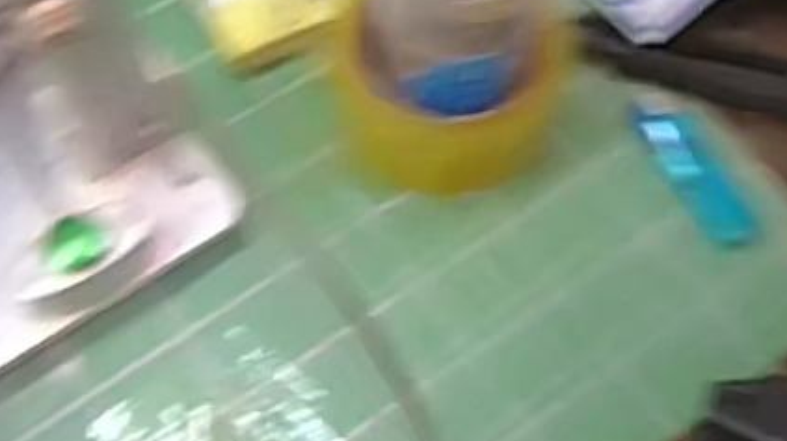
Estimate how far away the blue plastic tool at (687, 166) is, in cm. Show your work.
Edge pixels: (643, 103), (746, 246)
Physical size across the view ≈ 7.9 cm
Size in the image = √((746 − 643)² + (246 − 103)²) = 176 px
Focal length ≈ 1050 px
Distance from the camera = focal length × physical size ÷ size in the image = 1050 × 7.9 ÷ 176 = 47.1 cm
